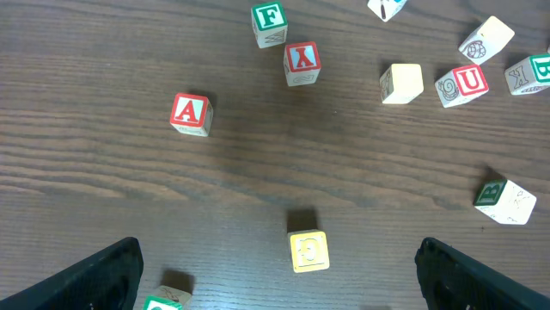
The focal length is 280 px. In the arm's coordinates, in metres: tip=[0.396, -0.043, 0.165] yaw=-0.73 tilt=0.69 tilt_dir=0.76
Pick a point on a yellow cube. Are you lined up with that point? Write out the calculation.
Yellow cube: at (308, 251)
Going straight down, the gripper lands at: (263, 233)
Offset right in the image ≈ 0.037 m
Offset up in the image ≈ -0.013 m
Image right, in the arm's axes = (cos(yaw), sin(yaw)) = (cos(-0.73), sin(-0.73)) = (0.745, -0.667)
Image up, in the arm's axes = (-sin(yaw), cos(yaw)) = (0.667, 0.745)
Move = offset right × image right + offset up × image up = 0.037 × (0.745, -0.667) + (-0.013) × (0.667, 0.745) = (0.019, -0.034) m
Goal = tip + move = (0.396, -0.043) + (0.019, -0.034) = (0.415, -0.077) m
Length of the move = √(0.019² + (-0.034)²) = 0.039 m
Lined up (within 0.02 m)? 0.039 ≥ 0.02, so no
